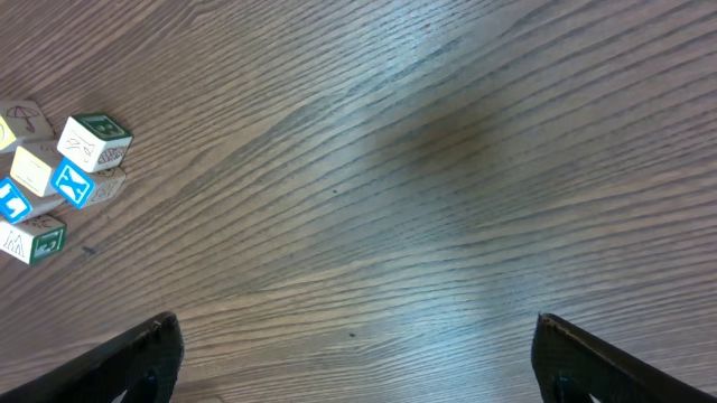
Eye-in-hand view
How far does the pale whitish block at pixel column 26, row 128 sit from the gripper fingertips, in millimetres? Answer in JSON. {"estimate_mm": 318}
